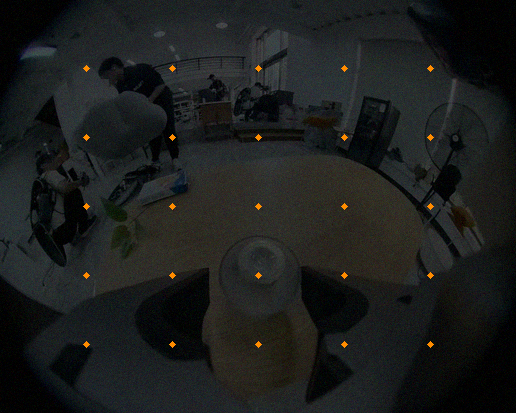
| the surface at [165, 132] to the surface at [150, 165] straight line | 49 cm |
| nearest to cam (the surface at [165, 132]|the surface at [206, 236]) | the surface at [206, 236] |
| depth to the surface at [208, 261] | 17 cm |
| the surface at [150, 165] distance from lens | 130 cm |
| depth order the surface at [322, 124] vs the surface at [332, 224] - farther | the surface at [322, 124] |
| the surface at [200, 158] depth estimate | 178 cm |
